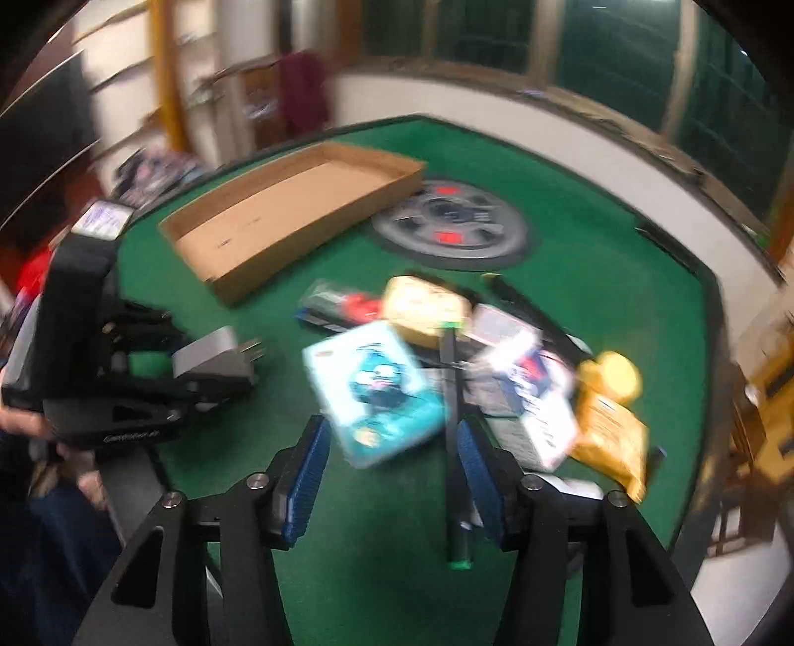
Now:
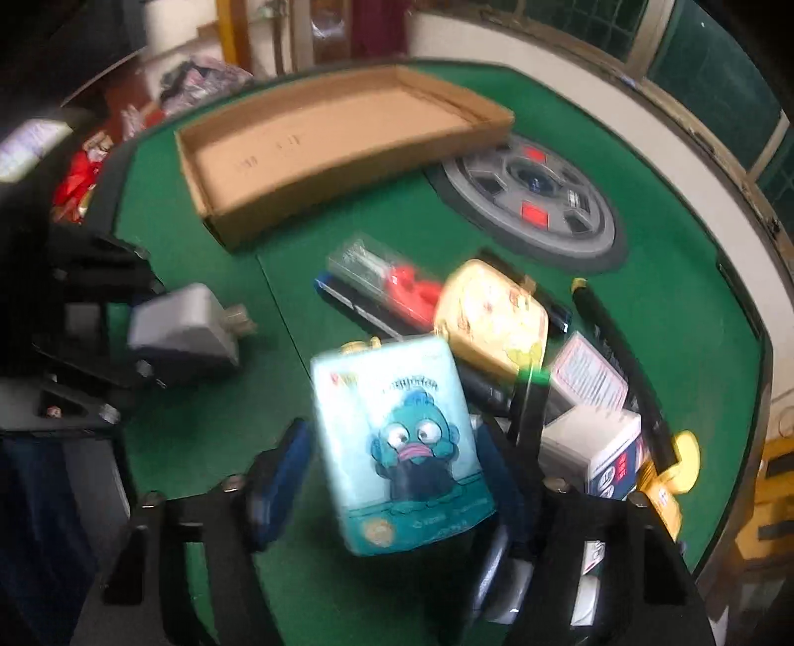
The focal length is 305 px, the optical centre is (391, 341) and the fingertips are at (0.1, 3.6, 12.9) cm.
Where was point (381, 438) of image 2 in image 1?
[357, 381]
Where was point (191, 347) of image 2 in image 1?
[222, 370]
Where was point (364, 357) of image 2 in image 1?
[336, 338]
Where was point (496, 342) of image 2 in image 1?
[425, 323]
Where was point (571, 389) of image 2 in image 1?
[487, 339]
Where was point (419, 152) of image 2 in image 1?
[353, 211]
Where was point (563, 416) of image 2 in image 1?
[480, 353]
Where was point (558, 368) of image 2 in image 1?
[474, 329]
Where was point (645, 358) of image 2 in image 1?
[561, 313]
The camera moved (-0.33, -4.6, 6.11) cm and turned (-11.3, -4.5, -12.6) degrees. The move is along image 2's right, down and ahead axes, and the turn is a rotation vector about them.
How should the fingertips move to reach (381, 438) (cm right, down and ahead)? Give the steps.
In image 1: (357, 381)
Lens distortion: small
Without the rotation = (357, 381) rotated by (11.3, 4.5, 12.6) degrees = (380, 315)
Parallax in y = 315 − 438 = -123 px
Pixels from centre = 315 − 341 = -26 px
Depth = (focal length × move down − pixels from centre × move ahead) / parallax = (305 × (-4.6) − (-26) × 6.11) / (-123) = (-1403 − (-158.86)) / (-123) = -1244.14 / (-123) = 10.1 cm
Right of the camera = (x − centre x) × depth / focal length = (381 − 391) × 10.1 / 305 = -0.3 cm
Down from the camera = (y − centre y) × depth / focal length = (438 − 341) × 10.1 / 305 = 3.2 cm
Offset = (right, down, depth) − fingertips = (-0.3, 3.2, 10.1) − (0.1, 3.6, 12.9) = (-0.4, -0.4, -2.8) cm
Would the fingertips close on that exact spot? maybe
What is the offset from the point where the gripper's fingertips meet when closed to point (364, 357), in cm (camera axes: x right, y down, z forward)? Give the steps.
In image 1: (336, 338)
Lens distortion: small
Without the rotation = (336, 338) rotated by (11.3, 4.5, 12.6) degrees = (368, 268)
Parallax in y = 268 − 357 = -89 px
Pixels from centre = 268 − 341 = -73 px
Depth = (focal length × move down − pixels from centre × move ahead) / parallax = (305 × (-4.6) − (-73) × 6.11) / (-89) = (-1403 − (-446.03)) / (-89) = -956.97 / (-89) = 10.8 cm
Right of the camera = (x − centre x) × depth / focal length = (364 − 391) × 10.8 / 305 = -1.0 cm
Down from the camera = (y − centre y) × depth / focal length = (357 − 341) × 10.8 / 305 = 0.6 cm
Offset = (right, down, depth) − fingertips = (-1.0, 0.6, 10.8) − (0.1, 3.6, 12.9) = (-1.1, -3.0, -2.1) cm
Would the fingertips close on that exact spot? no
